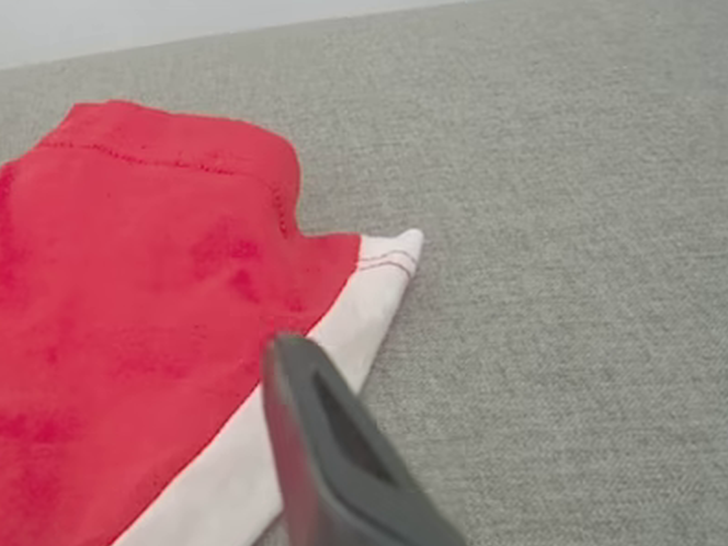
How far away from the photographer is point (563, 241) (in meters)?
0.265

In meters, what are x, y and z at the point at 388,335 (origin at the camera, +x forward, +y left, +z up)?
(0.233, -0.006, -0.016)

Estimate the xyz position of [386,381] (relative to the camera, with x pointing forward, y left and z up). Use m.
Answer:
(0.220, -0.005, -0.026)

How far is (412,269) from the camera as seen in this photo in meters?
0.241

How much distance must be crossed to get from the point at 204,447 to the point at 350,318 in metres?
0.054

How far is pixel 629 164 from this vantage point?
0.977 feet

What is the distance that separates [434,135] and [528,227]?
6.1 centimetres

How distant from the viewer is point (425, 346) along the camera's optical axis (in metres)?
0.230

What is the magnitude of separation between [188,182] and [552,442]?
0.111 m

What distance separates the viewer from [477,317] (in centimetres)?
23.9

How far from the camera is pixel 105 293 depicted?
22.8 cm

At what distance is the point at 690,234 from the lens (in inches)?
10.56

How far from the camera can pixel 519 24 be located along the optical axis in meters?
0.412

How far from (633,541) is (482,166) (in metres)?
0.139

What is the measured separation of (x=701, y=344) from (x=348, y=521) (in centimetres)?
16.6

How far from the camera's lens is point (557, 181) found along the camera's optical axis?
290 mm

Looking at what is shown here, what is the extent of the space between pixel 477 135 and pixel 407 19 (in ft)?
0.439

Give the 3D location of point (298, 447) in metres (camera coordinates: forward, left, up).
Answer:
(0.096, 0.007, -0.018)
